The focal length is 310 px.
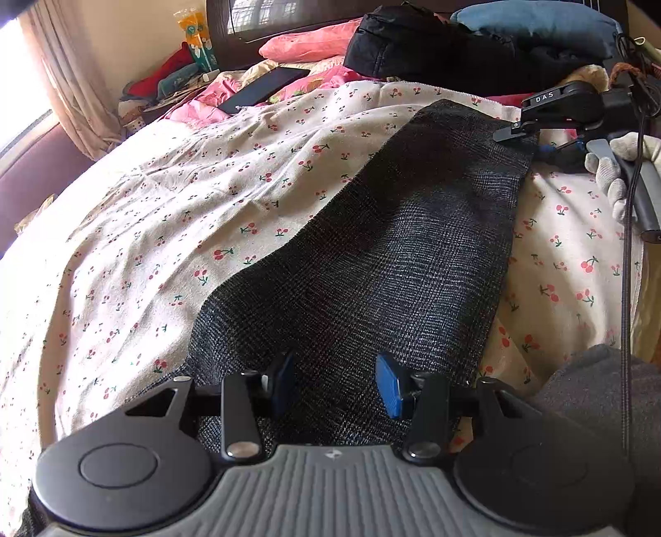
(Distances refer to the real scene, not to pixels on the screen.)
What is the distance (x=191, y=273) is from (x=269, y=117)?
1.143 ft

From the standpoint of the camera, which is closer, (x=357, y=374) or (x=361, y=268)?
(x=357, y=374)

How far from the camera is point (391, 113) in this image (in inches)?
12.95

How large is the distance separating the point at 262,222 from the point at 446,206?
0.533 ft

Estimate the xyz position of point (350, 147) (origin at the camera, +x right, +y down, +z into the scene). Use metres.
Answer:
(0.019, -0.150, 0.307)

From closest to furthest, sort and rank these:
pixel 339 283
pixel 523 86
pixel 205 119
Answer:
pixel 339 283 → pixel 523 86 → pixel 205 119

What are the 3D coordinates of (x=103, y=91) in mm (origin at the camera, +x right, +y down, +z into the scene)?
(-1458, -1244, 1231)

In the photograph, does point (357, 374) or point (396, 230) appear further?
point (396, 230)

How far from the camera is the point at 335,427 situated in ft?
0.46

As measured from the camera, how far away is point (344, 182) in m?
0.29

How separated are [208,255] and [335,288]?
4.91 inches

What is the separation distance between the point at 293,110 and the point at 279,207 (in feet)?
0.91

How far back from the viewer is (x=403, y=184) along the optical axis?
249 millimetres

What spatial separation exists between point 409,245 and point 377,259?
0.03 meters

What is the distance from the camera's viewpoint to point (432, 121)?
29.6 centimetres

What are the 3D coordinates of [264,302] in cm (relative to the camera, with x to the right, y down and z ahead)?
(-4.1, 1.0, 18.2)

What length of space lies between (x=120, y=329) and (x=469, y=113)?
451 mm

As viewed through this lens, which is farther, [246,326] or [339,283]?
[339,283]

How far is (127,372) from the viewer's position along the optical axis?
0.19 meters

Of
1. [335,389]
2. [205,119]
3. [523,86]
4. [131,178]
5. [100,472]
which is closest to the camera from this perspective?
[100,472]

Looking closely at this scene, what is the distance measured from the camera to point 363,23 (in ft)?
1.02

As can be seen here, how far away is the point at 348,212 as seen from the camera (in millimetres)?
229

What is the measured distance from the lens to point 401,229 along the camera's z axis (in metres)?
0.22
